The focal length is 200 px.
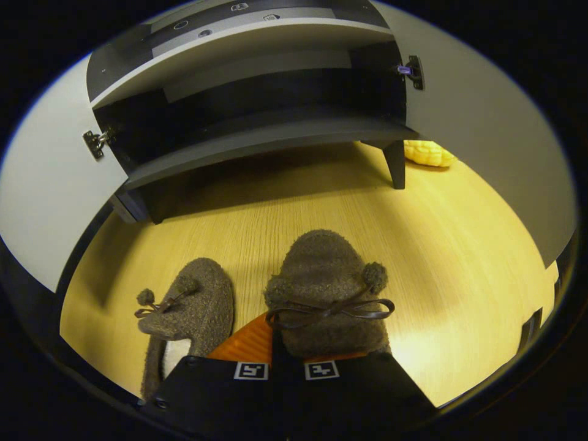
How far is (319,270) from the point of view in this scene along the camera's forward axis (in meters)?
0.135

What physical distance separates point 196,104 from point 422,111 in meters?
0.517

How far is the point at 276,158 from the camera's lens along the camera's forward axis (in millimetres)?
442

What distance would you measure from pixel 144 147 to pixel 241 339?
0.441 m

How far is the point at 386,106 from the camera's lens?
0.248 m

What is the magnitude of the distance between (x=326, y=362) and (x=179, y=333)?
127 mm

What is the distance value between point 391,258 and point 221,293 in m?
0.199

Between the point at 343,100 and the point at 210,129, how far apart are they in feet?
1.114

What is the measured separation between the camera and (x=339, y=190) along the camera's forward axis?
323 millimetres

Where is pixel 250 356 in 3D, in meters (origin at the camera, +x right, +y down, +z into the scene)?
(-0.021, 0.077, 0.074)

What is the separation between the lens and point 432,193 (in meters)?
0.286

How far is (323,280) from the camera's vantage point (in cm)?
12.4

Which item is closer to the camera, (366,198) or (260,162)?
(366,198)

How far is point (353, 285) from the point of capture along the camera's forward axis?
0.386 ft

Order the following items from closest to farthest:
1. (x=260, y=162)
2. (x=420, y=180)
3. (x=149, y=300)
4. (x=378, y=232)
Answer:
(x=149, y=300) < (x=378, y=232) < (x=420, y=180) < (x=260, y=162)

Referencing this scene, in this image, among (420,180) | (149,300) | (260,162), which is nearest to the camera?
(149,300)

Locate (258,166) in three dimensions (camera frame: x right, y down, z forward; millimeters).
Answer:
(-81, -140, 428)

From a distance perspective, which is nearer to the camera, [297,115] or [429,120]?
[429,120]

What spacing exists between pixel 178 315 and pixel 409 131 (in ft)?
1.154

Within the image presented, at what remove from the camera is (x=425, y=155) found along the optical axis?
310 mm

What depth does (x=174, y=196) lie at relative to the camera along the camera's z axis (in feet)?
1.318

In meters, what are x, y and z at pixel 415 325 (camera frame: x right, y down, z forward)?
(0.130, 0.123, 0.148)
